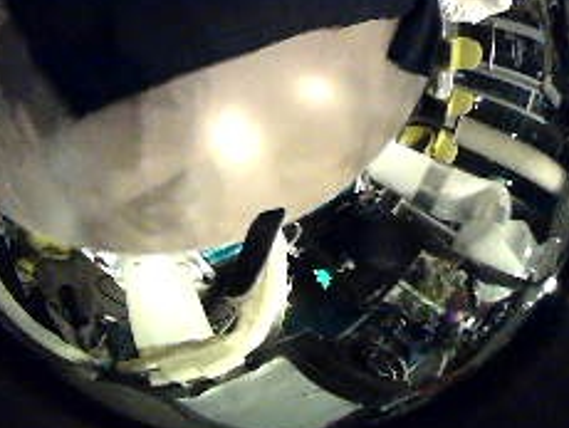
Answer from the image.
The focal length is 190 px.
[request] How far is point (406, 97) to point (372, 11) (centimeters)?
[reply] 17.8 cm
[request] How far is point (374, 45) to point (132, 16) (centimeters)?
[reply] 19.7 cm
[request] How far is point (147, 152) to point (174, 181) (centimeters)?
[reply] 2.7 cm
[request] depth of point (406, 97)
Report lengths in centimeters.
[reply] 22.3 cm
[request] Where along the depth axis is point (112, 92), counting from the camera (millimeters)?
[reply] 51 mm
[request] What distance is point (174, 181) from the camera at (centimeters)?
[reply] 10.8 cm
